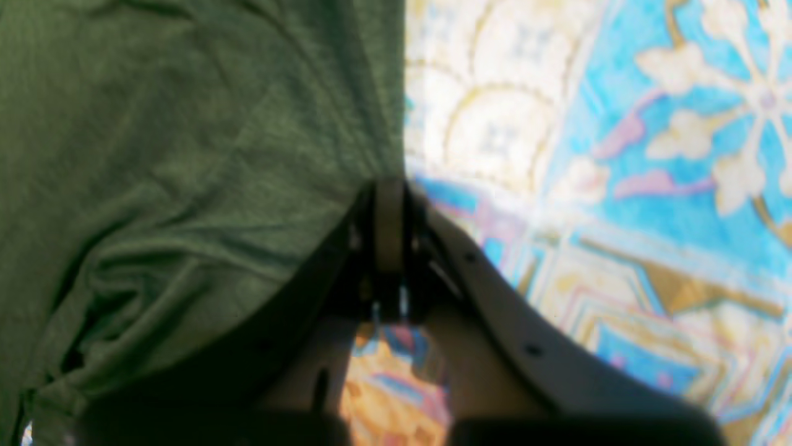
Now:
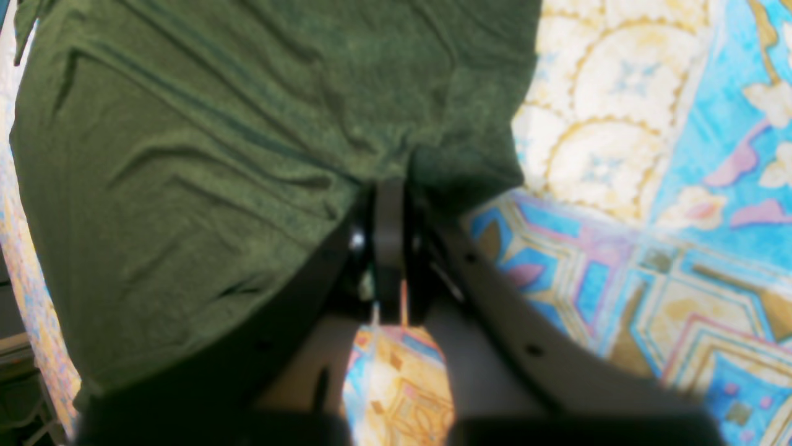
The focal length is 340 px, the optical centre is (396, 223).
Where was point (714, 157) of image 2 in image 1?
[600, 128]
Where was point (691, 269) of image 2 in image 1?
[578, 241]
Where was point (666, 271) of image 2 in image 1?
[556, 245]
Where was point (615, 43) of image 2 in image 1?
[513, 4]
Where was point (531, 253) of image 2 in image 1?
hidden
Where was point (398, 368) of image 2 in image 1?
hidden
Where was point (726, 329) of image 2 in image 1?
[607, 299]
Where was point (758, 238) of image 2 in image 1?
[636, 210]
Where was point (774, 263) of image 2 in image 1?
[649, 234]
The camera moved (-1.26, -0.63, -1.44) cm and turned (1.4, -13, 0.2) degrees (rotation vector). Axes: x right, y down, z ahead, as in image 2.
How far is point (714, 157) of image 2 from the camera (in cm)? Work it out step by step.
In image 1: (600, 128)
Lens distortion: small
With the camera's turn undone = (600, 128) rotated by (-1.4, 13, -0.2) degrees = (721, 119)
Disparity in y = 119 - 157 = -38 px
Pixels from centre = 119 - 223 = -104 px
Depth = (focal length * move down - pixels from centre * move ahead) / disparity = (340 * (-0.63) - (-104) * (-1.44)) / (-38) = (-214.2 - 149.76) / (-38) = -363.96 / (-38) = 9.6 cm
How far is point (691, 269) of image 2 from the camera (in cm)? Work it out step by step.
In image 1: (578, 241)
Lens distortion: small
With the camera's turn undone = (578, 241) rotated by (-1.4, 13, -0.2) degrees = (694, 252)
Disparity in y = 252 - 269 = -17 px
Pixels from centre = 252 - 223 = 29 px
Depth = (focal length * move down - pixels from centre * move ahead) / disparity = (340 * (-0.63) - 29 * (-1.44)) / (-17) = (-214.2 - (-41.76)) / (-17) = -172.44 / (-17) = 10.1 cm
